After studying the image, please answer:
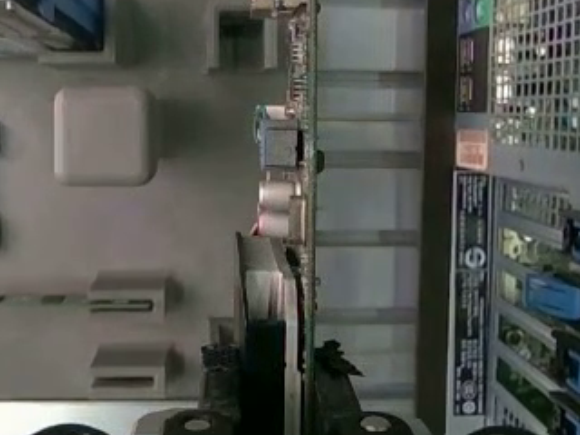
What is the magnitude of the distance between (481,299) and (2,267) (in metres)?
0.233

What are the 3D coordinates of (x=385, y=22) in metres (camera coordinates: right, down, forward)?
(0.047, -0.097, 0.351)

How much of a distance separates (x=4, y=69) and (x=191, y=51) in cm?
9.0

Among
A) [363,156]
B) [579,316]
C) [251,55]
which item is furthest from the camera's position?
[363,156]

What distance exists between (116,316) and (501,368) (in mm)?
181

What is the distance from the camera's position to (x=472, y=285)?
0.356m

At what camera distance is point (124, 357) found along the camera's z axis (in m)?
0.344

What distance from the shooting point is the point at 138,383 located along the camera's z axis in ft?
1.113

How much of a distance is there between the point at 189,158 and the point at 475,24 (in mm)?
147

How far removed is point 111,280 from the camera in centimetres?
34.5

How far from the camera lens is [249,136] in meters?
0.349

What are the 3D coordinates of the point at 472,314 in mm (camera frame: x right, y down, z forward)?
(88, 46, 358)

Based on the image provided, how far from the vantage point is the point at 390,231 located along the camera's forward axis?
0.367 meters

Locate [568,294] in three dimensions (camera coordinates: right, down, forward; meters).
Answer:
(0.086, 0.024, 0.231)

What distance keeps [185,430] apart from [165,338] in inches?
10.10

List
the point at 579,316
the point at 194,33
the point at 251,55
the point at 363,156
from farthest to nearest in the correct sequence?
the point at 363,156 > the point at 194,33 > the point at 251,55 > the point at 579,316

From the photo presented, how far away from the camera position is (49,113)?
33.6 cm

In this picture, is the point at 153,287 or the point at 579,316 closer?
the point at 579,316

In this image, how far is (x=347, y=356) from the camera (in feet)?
1.226

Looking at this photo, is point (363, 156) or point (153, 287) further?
point (363, 156)

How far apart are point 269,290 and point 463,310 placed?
234 millimetres

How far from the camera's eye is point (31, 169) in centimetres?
33.9

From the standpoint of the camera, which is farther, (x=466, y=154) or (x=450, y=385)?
(x=450, y=385)
